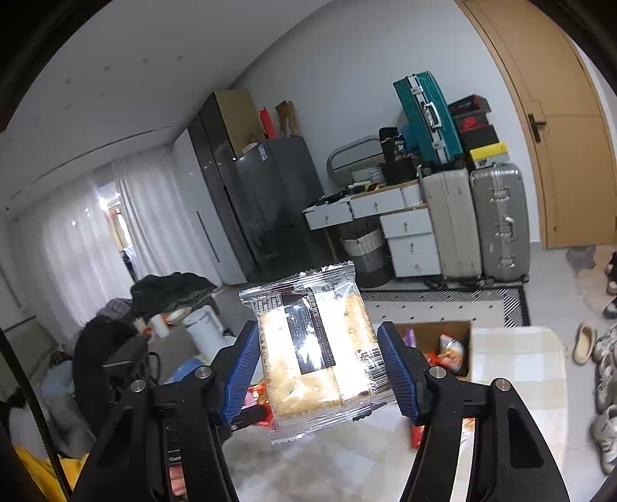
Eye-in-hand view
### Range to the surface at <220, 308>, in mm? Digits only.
2972

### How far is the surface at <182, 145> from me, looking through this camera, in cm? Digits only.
284.2

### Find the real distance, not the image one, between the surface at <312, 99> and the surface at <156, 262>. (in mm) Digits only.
3108

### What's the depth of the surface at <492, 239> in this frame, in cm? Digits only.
125.1

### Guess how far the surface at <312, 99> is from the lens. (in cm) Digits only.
201.2

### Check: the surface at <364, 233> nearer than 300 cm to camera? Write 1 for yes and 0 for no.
1

